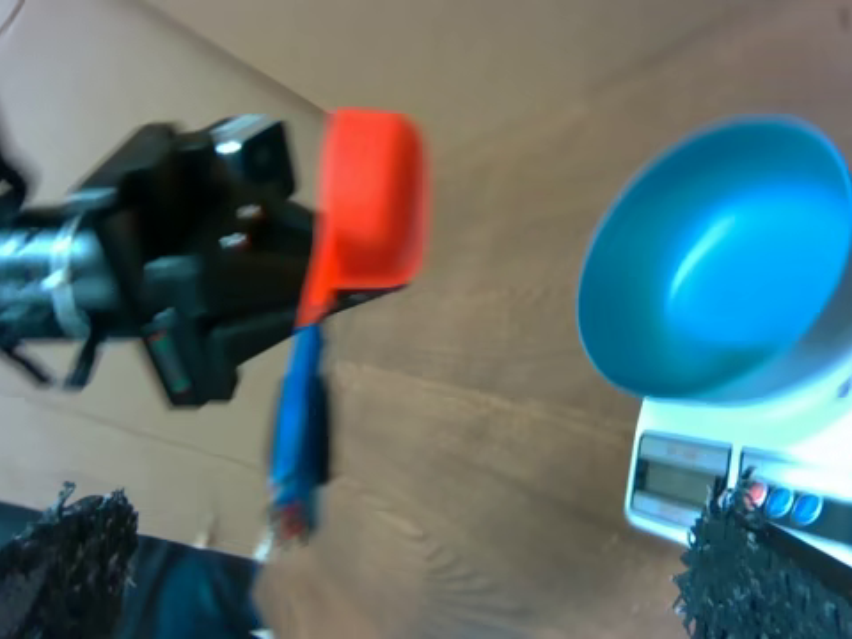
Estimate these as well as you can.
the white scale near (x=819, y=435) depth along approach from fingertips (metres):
0.176
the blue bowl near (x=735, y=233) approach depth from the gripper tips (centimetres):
28.3
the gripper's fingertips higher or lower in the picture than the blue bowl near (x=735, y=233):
lower
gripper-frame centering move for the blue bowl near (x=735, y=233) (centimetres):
20.0 to the right, 3.2 down
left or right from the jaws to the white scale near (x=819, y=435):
right
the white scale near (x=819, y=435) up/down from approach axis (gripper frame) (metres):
0.110 down
